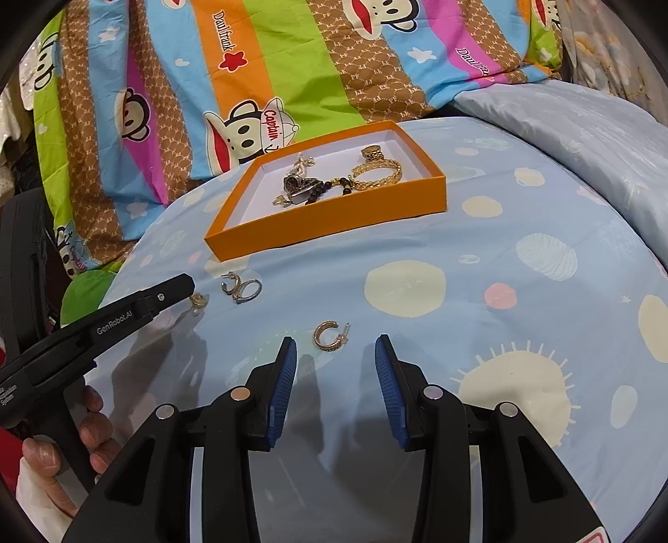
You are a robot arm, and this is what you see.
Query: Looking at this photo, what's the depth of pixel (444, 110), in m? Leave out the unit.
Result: 0.395
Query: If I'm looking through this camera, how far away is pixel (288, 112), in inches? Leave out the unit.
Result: 18.3
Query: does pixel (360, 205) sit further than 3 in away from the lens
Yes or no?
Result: Yes.
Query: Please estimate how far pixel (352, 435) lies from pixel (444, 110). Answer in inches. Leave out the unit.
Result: 21.4
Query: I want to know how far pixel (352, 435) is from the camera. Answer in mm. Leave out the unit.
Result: 104
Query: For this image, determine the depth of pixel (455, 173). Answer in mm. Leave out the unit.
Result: 224
